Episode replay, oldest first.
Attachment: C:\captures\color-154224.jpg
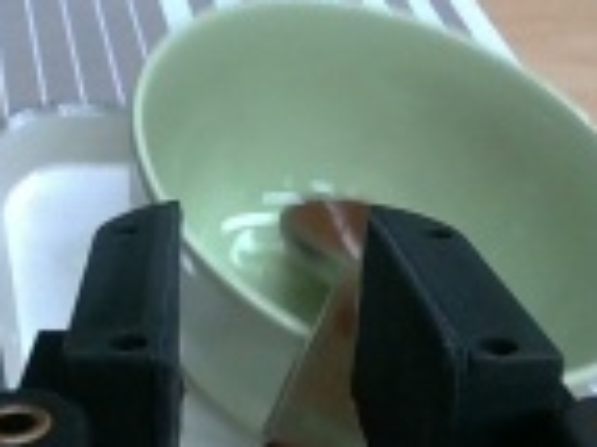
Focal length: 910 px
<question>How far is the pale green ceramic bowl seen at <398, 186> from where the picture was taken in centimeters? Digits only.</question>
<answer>26.5</answer>
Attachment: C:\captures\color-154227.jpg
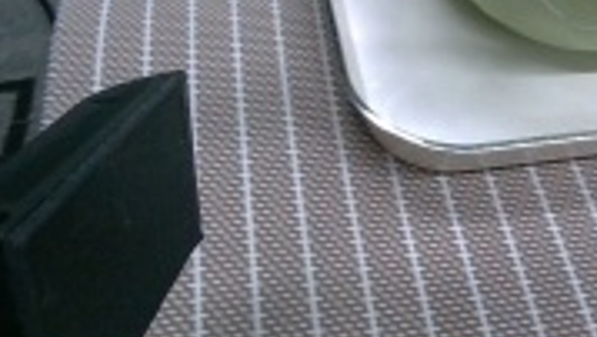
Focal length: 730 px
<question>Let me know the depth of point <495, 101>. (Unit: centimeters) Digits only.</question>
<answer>20.7</answer>
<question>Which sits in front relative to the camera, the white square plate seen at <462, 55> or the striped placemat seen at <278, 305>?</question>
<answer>striped placemat</answer>
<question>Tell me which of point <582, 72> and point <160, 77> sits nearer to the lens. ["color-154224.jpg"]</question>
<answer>point <160, 77></answer>
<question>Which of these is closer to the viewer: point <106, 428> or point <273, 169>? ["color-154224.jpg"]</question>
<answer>point <106, 428></answer>
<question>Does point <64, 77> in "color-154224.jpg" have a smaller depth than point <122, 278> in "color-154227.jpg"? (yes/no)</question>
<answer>no</answer>
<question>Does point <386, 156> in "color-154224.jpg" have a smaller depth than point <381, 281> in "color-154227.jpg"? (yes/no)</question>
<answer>no</answer>
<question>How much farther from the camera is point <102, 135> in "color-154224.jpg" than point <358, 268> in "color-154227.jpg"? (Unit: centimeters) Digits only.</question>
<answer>8.2</answer>
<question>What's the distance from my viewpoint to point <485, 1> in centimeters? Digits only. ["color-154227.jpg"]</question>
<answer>20.2</answer>
